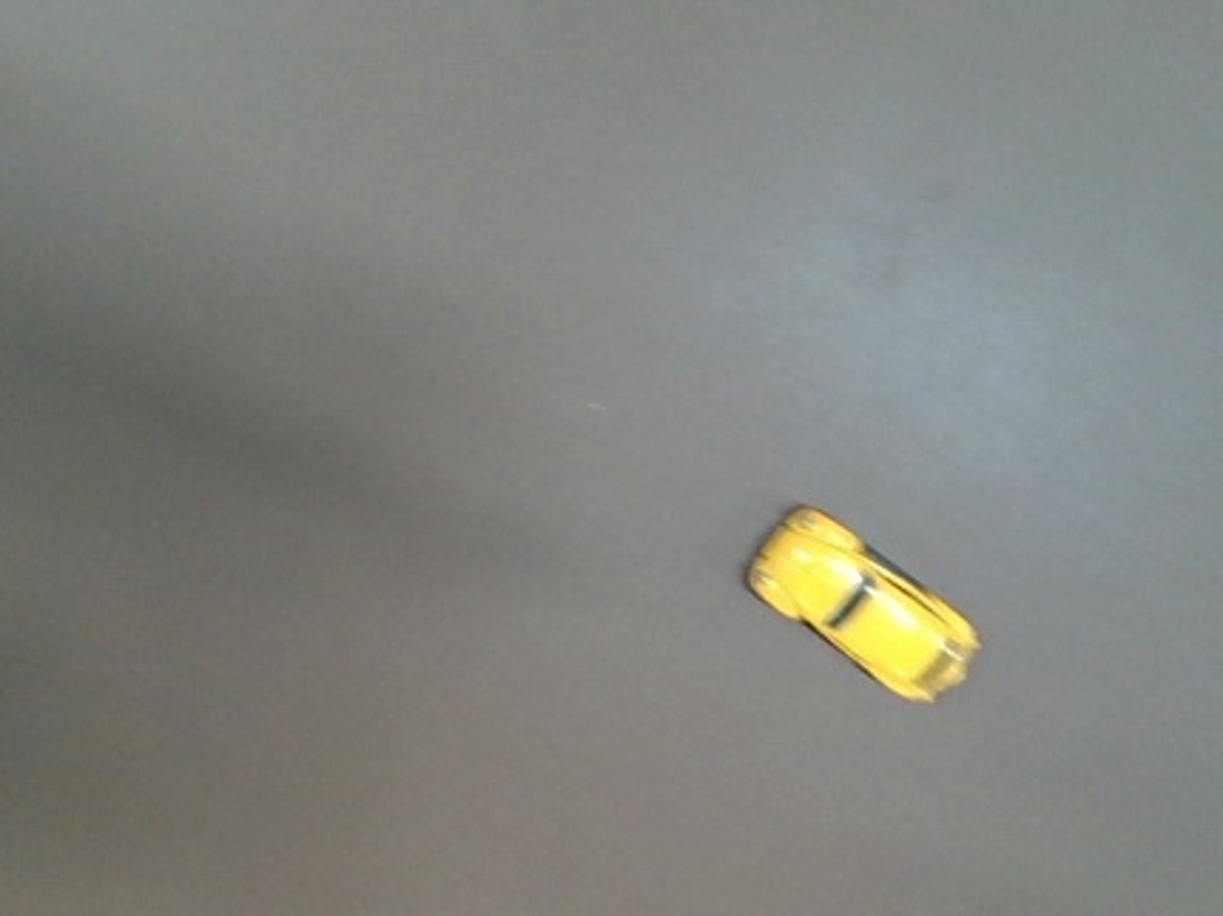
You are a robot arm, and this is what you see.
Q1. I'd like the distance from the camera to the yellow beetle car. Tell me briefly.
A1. The distance between the lens and the yellow beetle car is 47.7 centimetres.

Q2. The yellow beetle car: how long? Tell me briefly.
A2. The overall length of the yellow beetle car works out to 11.3 centimetres.

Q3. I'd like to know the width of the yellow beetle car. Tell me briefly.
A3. A gripper closing on the yellow beetle car needs an opening of about 4.5 centimetres.

